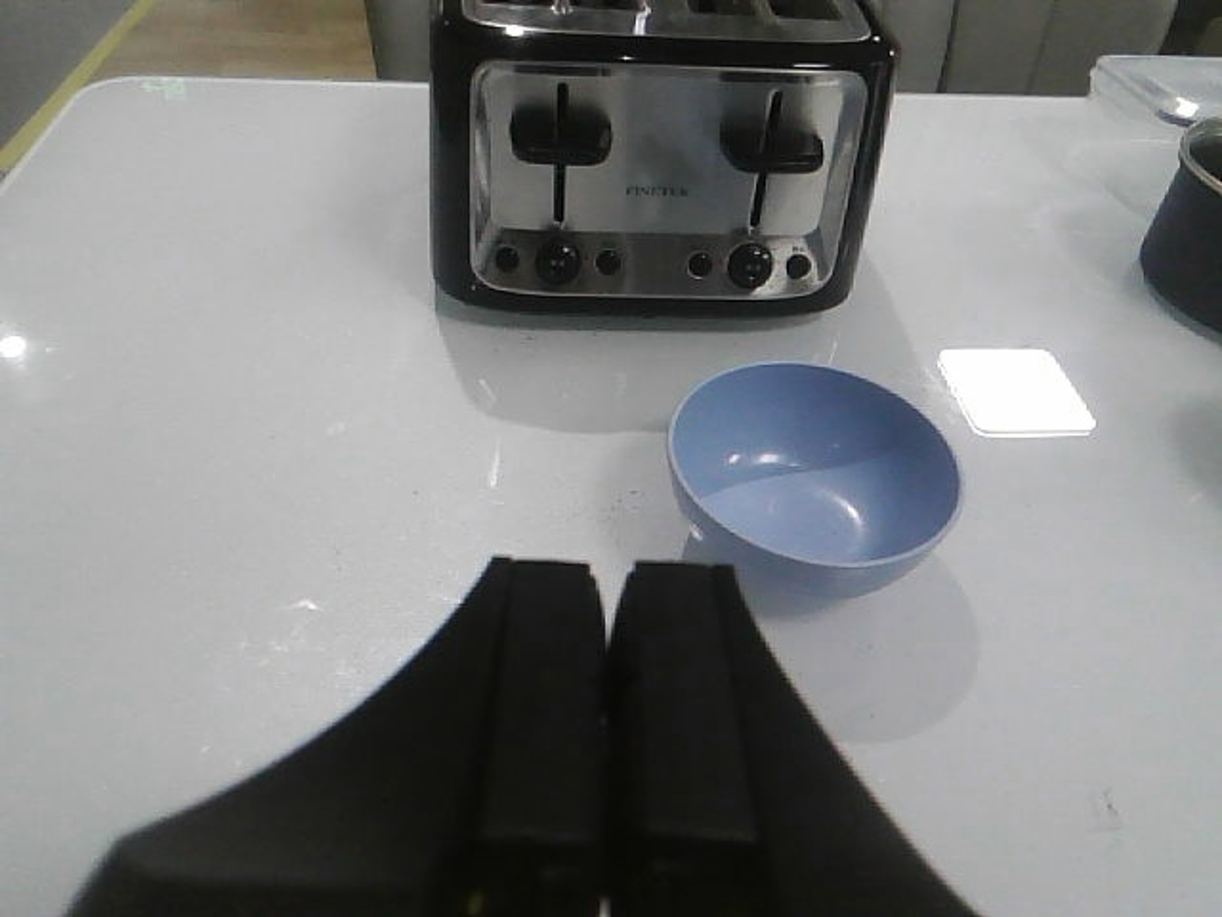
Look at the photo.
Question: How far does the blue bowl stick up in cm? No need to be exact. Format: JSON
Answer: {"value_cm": 6}

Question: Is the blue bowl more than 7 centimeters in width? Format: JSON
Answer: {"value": true}

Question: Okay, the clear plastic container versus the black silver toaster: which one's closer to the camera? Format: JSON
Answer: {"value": "black silver toaster"}

